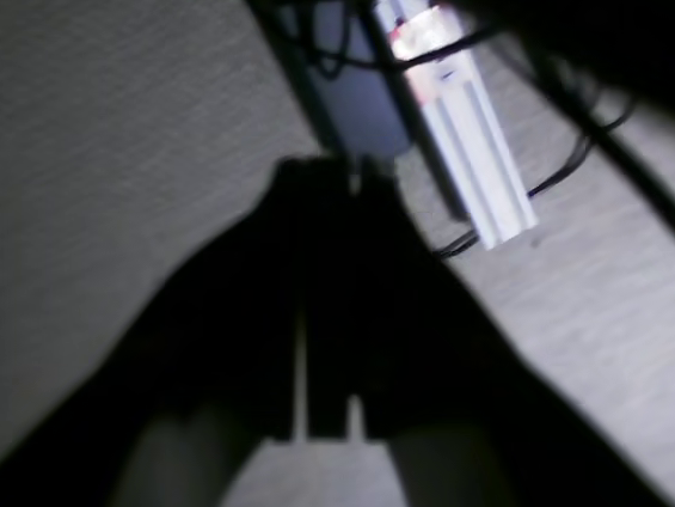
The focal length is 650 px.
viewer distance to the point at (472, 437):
7cm
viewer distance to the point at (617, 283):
78cm
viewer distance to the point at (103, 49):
59cm
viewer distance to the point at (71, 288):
70cm
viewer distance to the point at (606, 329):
81cm
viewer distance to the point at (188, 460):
8cm
